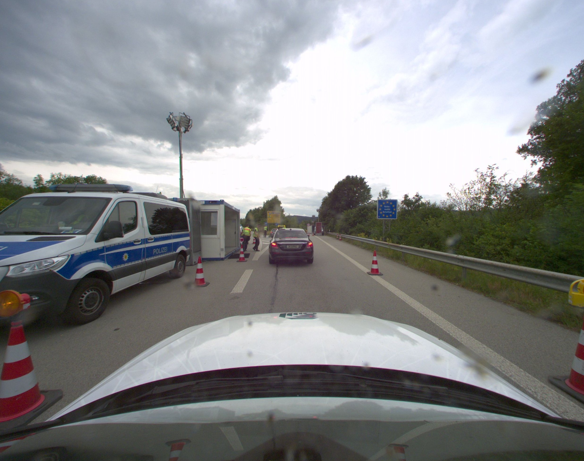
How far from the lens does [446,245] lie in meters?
10.9

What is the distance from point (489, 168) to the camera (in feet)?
38.6

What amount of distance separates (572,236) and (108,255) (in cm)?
1160

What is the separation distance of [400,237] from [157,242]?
15.7 metres

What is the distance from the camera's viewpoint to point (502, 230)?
9132 mm

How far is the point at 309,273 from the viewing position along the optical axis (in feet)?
24.7

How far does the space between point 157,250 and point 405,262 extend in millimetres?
9208

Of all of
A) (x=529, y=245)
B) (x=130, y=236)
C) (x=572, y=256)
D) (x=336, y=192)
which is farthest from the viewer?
(x=336, y=192)

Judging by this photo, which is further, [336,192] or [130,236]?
[336,192]

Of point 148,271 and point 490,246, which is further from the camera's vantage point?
point 490,246

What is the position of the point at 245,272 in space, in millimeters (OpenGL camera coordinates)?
(-1538, -1386, -7715)

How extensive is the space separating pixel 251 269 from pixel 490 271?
6835 millimetres

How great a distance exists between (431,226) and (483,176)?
395 centimetres

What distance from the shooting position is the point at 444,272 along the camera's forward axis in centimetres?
699

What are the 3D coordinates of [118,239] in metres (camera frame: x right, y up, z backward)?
(-3.31, -0.17, -4.43)

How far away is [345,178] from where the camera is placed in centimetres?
4593

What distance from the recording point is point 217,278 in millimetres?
6736

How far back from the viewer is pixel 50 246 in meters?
3.36

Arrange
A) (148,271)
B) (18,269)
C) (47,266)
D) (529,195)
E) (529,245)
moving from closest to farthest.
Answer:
(18,269) < (47,266) < (148,271) < (529,245) < (529,195)

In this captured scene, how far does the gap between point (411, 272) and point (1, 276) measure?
29.3ft

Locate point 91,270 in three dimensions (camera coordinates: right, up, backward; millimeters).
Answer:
(-3207, -639, -3732)

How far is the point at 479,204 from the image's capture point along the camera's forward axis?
12.3 m

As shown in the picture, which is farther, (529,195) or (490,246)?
(529,195)
